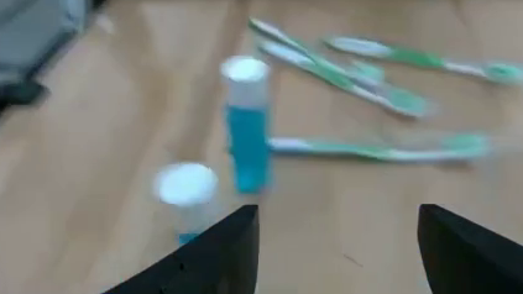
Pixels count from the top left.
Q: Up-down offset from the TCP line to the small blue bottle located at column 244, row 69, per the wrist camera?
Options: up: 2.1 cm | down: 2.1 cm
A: up: 2.1 cm
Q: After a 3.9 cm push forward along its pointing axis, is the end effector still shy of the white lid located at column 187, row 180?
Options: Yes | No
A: Yes
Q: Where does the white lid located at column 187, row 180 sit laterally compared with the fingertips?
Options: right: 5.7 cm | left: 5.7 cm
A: left: 5.7 cm
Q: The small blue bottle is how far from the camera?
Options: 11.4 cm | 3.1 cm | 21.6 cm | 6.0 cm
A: 21.6 cm
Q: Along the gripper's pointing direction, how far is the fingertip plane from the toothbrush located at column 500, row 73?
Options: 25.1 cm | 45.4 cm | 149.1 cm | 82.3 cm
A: 25.1 cm
